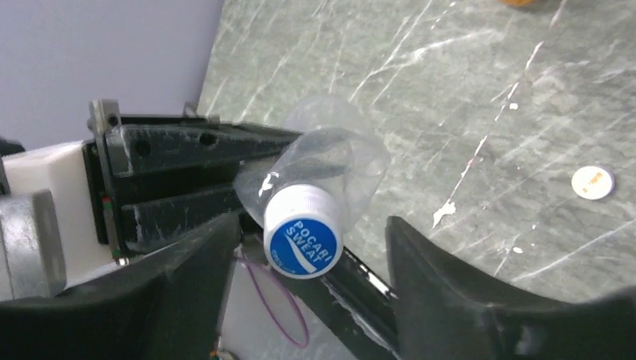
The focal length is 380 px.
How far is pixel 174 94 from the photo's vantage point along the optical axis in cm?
71.5

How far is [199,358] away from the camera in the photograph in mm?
107

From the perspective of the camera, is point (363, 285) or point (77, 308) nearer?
point (77, 308)

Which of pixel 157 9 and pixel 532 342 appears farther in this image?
pixel 157 9

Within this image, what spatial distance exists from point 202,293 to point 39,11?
1.946 ft

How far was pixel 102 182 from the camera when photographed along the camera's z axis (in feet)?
0.591

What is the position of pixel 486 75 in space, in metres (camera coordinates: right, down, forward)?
(0.172, -0.106, 0.380)

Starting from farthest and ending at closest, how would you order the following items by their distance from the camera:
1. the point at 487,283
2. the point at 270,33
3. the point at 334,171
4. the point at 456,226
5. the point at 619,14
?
the point at 270,33
the point at 456,226
the point at 619,14
the point at 334,171
the point at 487,283

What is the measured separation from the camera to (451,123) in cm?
40.8

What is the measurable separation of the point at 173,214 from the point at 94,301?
0.124 m

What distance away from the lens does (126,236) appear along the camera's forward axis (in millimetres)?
173

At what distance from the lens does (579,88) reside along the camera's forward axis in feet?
1.079

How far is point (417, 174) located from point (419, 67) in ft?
0.404

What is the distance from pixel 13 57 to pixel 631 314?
0.686 m

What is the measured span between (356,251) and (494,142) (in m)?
0.225

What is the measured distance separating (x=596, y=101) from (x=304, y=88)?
0.351 meters

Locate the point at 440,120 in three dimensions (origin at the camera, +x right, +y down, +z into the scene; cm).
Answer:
(13.5, -6.6, 41.6)

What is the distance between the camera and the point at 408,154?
446 mm

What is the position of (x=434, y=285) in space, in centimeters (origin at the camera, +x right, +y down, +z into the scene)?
(2.5, 2.3, 8.1)

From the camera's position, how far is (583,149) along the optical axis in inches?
13.00

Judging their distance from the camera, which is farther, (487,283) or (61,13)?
(61,13)

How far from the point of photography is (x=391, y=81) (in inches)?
17.81

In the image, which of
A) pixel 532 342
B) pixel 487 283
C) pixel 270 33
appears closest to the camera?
pixel 532 342
